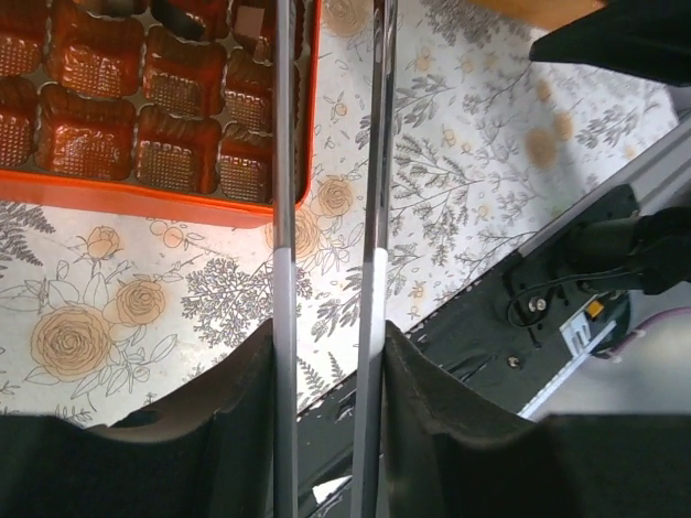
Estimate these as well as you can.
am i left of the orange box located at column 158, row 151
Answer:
No.
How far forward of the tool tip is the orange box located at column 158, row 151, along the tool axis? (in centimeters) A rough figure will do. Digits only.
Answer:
15
